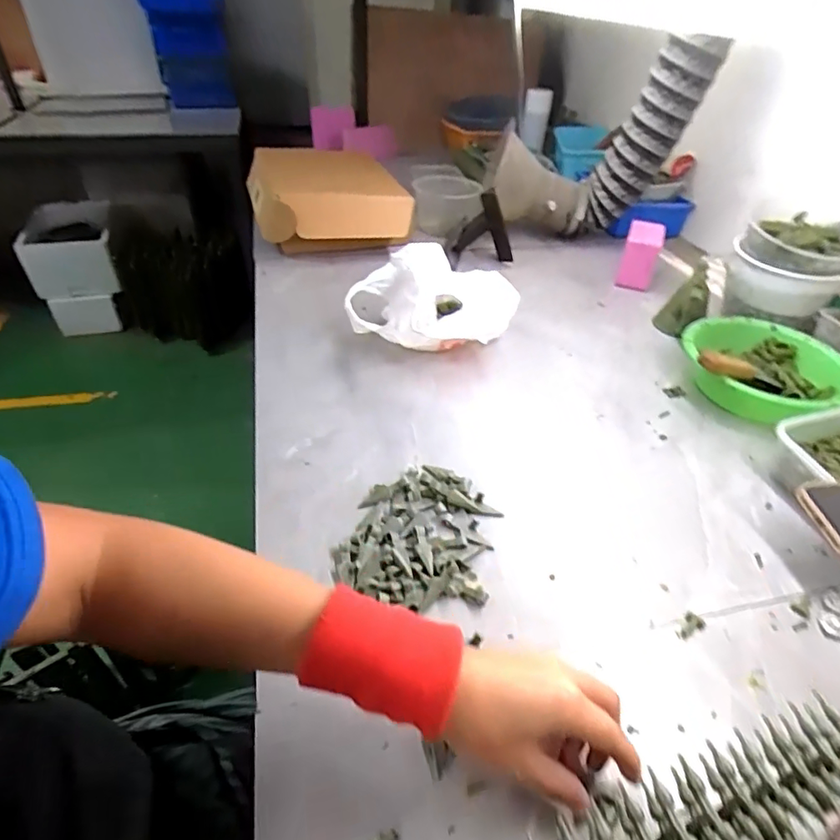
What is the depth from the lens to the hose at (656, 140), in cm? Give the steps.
Edges: (704, 34), (592, 228)
True size parallel to the image plane: about 39.4 cm
Size in the image = sqrt((704 - 592)^2 + (228 - 34)^2) = 224 px
Focal length: about 530 px
Depth = focal length * true size / size in the image = 530 * 39.4 / 224 = 93.2 cm
